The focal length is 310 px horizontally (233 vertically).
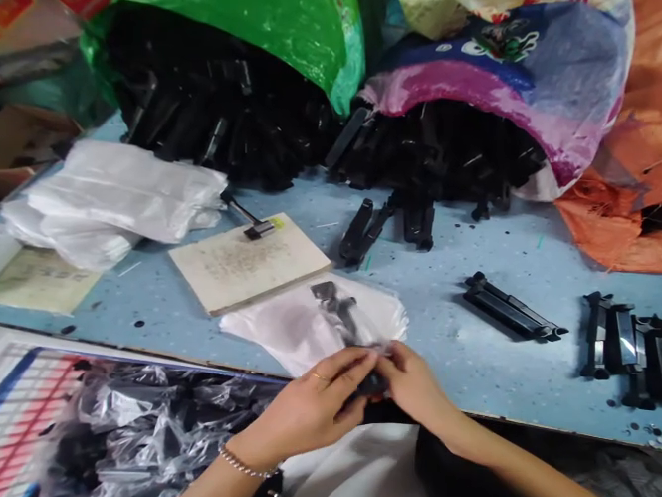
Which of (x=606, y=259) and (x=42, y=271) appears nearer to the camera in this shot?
(x=606, y=259)

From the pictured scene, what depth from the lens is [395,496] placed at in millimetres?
264

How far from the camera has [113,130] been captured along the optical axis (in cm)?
75.9

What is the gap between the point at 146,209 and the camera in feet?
1.683

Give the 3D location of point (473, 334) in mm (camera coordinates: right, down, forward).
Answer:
(209, 165, 416)

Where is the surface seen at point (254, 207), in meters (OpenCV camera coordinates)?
(-0.128, -0.089, 0.597)

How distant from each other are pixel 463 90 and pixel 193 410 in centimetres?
92.3

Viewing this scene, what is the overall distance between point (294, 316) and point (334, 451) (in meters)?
0.253

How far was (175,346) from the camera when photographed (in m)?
0.456

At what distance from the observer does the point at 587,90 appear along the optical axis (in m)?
0.454

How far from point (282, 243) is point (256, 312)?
0.146 m

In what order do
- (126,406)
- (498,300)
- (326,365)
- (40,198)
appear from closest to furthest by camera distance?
1. (326,365)
2. (498,300)
3. (40,198)
4. (126,406)

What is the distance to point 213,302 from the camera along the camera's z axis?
0.459 m

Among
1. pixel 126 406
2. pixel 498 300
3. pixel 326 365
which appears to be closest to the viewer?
pixel 326 365

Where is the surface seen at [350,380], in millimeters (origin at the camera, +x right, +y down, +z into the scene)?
(17, 168, 280)

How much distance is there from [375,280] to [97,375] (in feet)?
2.604

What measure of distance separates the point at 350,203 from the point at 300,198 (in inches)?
3.54

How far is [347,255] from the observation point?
48.9cm

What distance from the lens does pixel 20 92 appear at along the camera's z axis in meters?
1.306

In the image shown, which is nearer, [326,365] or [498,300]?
[326,365]

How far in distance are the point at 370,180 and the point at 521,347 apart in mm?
439

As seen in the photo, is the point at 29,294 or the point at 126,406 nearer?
the point at 29,294

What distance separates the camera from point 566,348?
1.287 ft
